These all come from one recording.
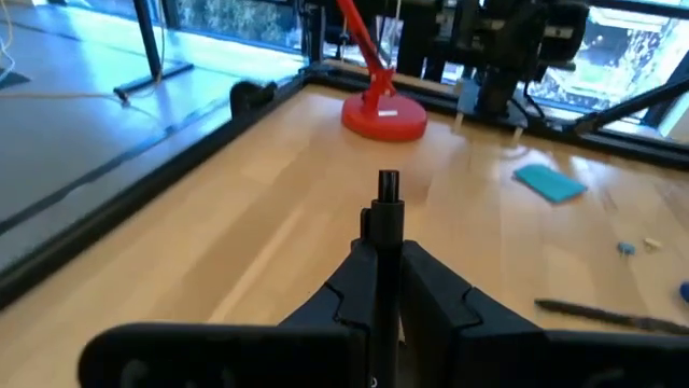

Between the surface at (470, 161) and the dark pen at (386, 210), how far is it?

Approximately 47.2 centimetres

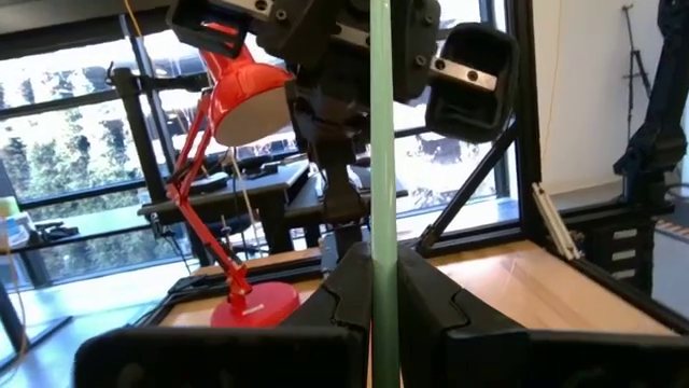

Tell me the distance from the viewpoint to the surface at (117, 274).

Approximately 321.3 centimetres

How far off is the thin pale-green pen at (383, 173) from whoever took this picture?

Approximately 10.1 centimetres

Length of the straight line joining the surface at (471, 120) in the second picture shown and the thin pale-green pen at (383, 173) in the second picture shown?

Approximately 13.1 centimetres

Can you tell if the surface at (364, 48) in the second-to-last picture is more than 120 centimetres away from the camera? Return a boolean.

False

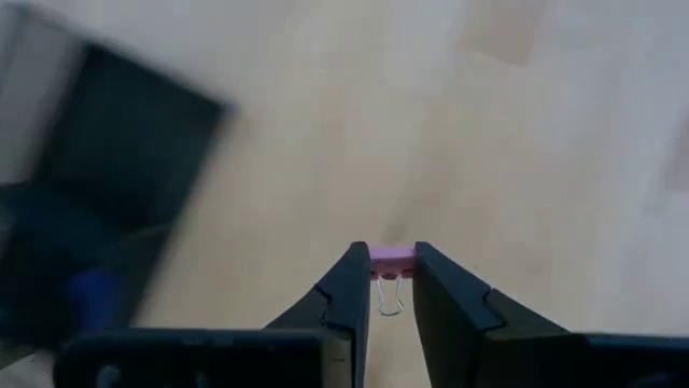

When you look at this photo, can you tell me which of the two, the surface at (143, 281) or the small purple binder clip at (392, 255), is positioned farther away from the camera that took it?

The surface at (143, 281)

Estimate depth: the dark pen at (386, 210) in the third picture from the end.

Approximately 10.1 centimetres

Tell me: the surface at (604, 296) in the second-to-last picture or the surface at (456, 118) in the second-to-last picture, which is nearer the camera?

The surface at (456, 118) in the second-to-last picture

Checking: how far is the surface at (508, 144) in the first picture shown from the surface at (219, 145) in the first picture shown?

Approximately 46.8 centimetres

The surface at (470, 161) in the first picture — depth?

Approximately 53.4 centimetres

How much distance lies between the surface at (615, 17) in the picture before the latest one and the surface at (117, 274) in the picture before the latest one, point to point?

Approximately 485.3 centimetres

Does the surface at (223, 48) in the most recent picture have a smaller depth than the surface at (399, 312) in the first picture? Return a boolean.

False

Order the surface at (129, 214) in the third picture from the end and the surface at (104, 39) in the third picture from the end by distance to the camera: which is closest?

The surface at (129, 214) in the third picture from the end

